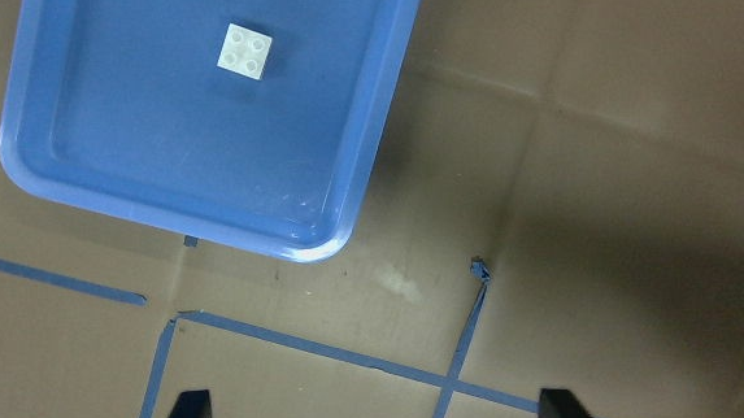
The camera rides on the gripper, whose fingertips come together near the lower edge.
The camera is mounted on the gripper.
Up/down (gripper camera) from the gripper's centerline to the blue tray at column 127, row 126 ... up
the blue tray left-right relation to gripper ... left
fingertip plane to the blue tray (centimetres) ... 31
